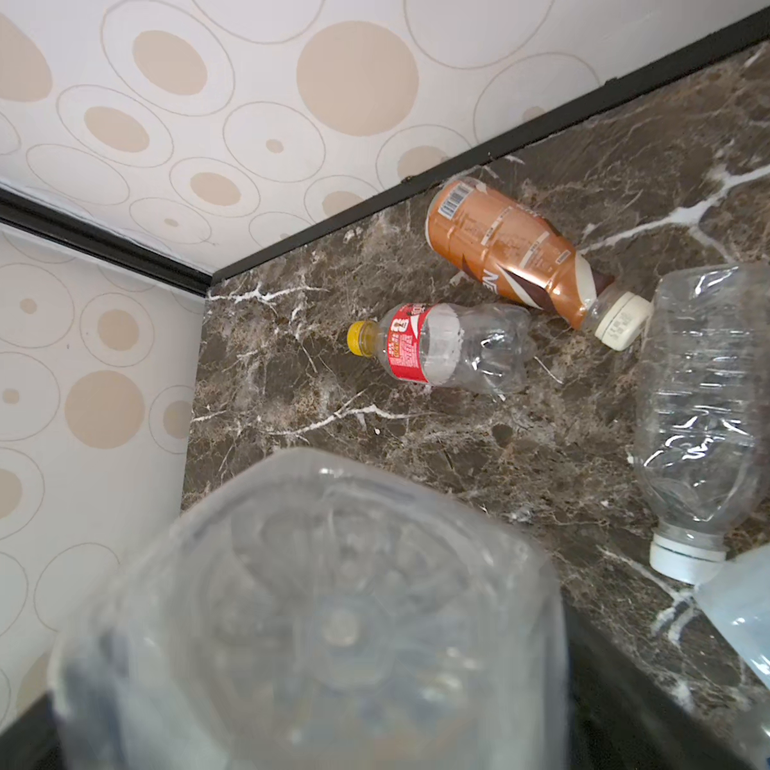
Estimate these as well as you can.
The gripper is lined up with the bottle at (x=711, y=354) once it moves 185 millimeters right and 0 millimeters up.
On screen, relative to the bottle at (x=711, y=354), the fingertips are lower.
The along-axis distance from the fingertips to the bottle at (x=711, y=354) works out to 138 millimeters.
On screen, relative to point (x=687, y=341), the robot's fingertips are lower.
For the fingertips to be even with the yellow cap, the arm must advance 306 millimeters.
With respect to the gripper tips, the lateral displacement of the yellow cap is 11 millimeters right.
